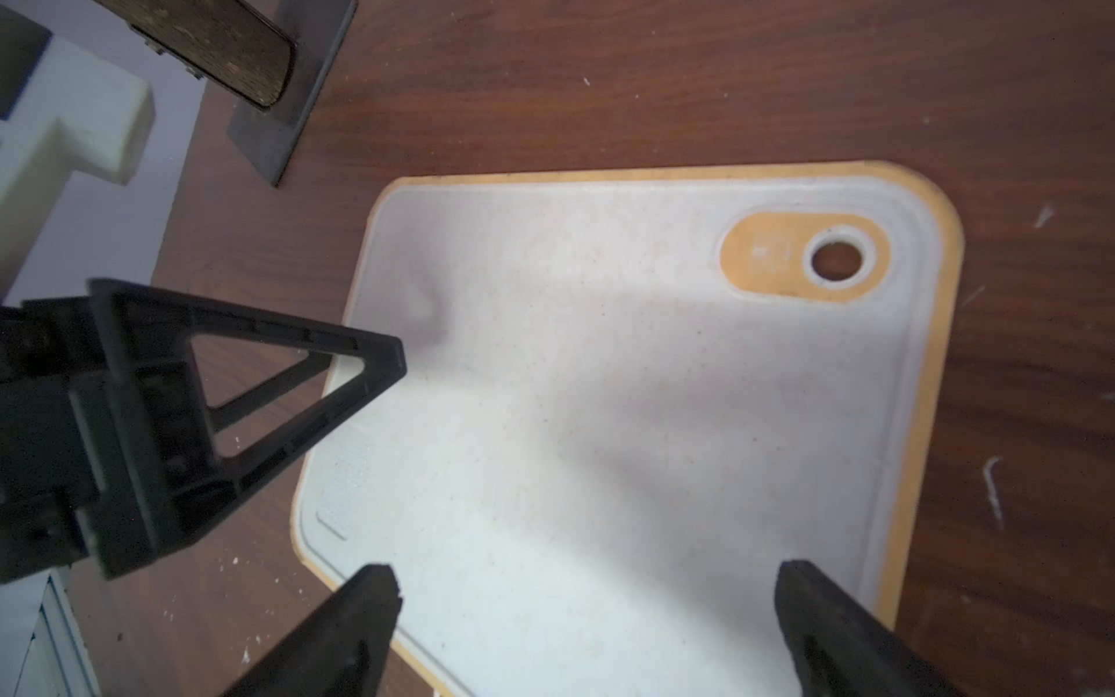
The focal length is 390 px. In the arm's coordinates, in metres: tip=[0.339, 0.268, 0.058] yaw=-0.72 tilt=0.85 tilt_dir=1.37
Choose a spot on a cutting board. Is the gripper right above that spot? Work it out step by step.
Cutting board: pixel (656, 417)
Where the gripper would land: (629, 542)
Offset right in the image ≈ 0.011 m
Offset up in the image ≈ 0.038 m
Image right, in the arm's axes = (cos(yaw), sin(yaw)) = (cos(-0.72), sin(-0.72)) = (0.752, -0.659)
Image up, in the arm's axes = (-sin(yaw), cos(yaw)) = (0.659, 0.752)
Move = offset right × image right + offset up × image up = 0.011 × (0.752, -0.659) + 0.038 × (0.659, 0.752) = (0.033, 0.021) m
Goal = tip + move = (0.339, 0.268) + (0.033, 0.021) = (0.372, 0.289) m
Distance to move = √(0.033² + 0.021²) = 0.039 m
Lined up (within 0.02 m)? 0.039 ≥ 0.02, so no
